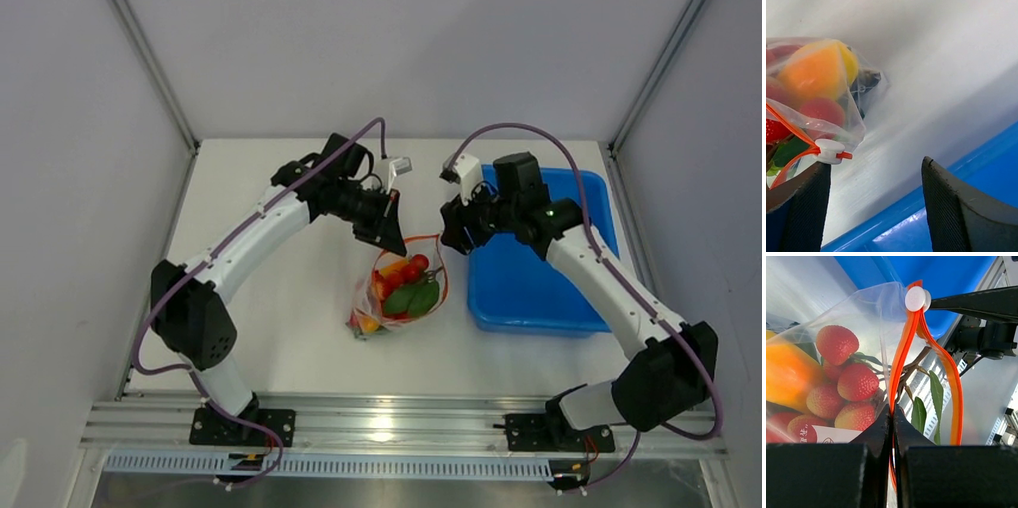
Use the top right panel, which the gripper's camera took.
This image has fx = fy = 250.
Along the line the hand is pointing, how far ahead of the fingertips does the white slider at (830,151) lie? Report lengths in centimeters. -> 0.8 centimeters
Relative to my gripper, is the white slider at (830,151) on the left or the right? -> left
